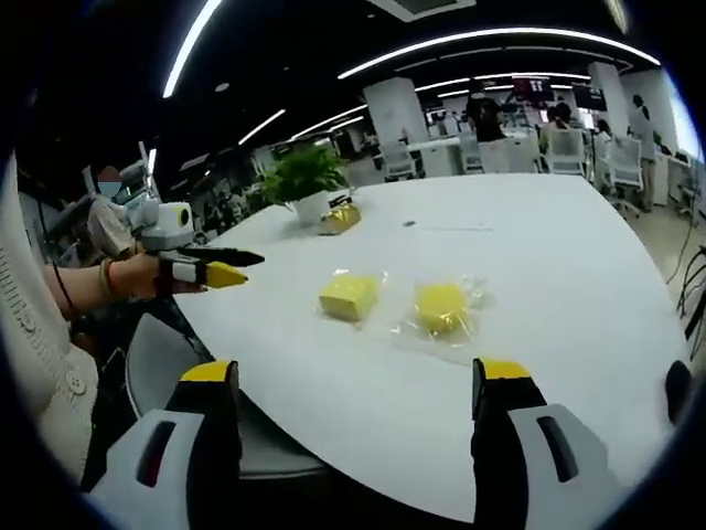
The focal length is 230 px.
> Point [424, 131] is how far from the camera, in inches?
approx. 196 inches
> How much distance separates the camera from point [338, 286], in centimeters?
approx. 43 centimeters
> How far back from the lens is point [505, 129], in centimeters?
approx. 209 centimeters
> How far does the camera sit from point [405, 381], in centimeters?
approx. 26 centimeters
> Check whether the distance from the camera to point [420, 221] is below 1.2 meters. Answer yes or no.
yes
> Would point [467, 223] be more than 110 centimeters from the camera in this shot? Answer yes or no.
no
